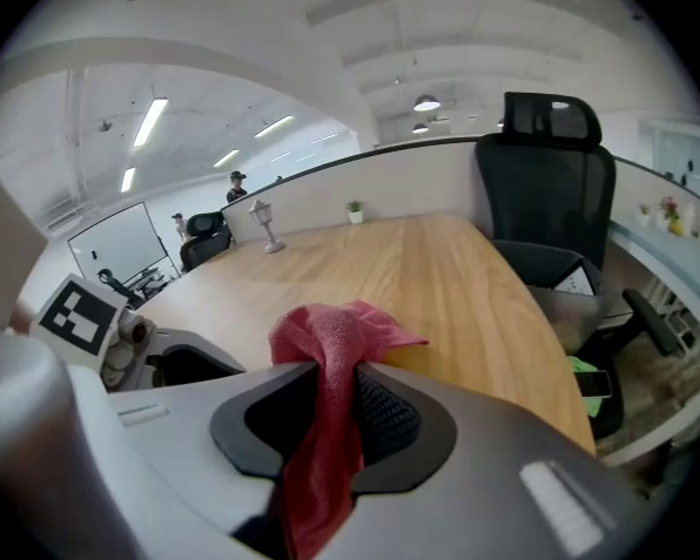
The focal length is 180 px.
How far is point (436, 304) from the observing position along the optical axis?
22.5cm

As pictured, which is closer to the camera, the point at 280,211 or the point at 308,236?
the point at 308,236

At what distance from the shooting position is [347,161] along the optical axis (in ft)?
1.95

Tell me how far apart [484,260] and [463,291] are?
112 millimetres

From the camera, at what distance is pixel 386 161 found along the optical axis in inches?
21.83

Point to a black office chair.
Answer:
(546,184)

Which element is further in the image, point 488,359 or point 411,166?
point 411,166

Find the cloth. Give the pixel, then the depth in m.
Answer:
(328,336), 0.101 m

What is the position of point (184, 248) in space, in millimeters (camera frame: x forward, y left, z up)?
(803, 978, 188)

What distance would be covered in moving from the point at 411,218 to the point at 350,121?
4.08 metres

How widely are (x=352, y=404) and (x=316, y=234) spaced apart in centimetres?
66.0

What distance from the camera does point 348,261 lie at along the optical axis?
402 millimetres

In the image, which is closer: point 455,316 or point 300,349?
point 300,349

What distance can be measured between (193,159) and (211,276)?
633.4 cm

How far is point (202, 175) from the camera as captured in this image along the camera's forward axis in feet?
13.56

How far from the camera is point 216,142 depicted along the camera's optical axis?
11.872 feet

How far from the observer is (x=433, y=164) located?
513 mm

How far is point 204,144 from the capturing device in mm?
3409

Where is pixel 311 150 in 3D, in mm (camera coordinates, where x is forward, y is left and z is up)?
(4333, 1053, 3707)
